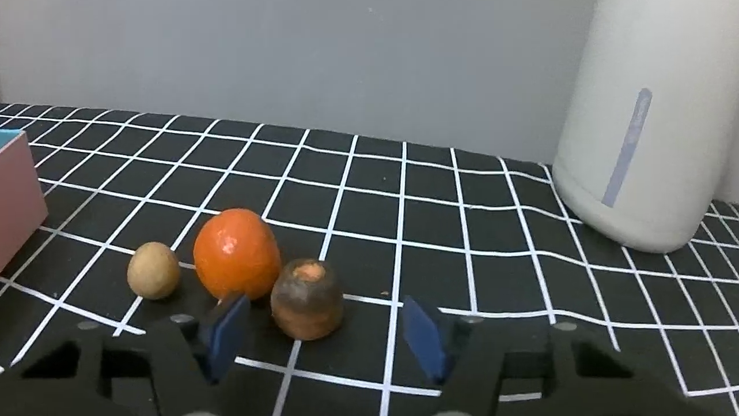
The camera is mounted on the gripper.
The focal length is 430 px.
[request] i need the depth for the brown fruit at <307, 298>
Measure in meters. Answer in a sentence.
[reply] Measured from the camera, the brown fruit at <307, 298> is 0.160 metres away.
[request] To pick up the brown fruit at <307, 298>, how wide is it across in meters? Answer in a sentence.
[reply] A grasp on the brown fruit at <307, 298> requires a jaw opening of about 0.029 metres.
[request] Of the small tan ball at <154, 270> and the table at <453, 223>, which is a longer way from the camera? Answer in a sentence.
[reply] Ranking the small tan ball at <154, 270> and the table at <453, 223> by depth, the farther comes out as the table.
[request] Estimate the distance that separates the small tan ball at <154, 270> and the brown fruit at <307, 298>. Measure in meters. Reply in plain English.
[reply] Straight-line distance, the small tan ball at <154, 270> to the brown fruit at <307, 298>: 0.068 metres.
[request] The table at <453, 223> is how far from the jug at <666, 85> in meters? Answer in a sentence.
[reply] The direct distance between the jug at <666, 85> and the table at <453, 223> works out to 0.154 metres.
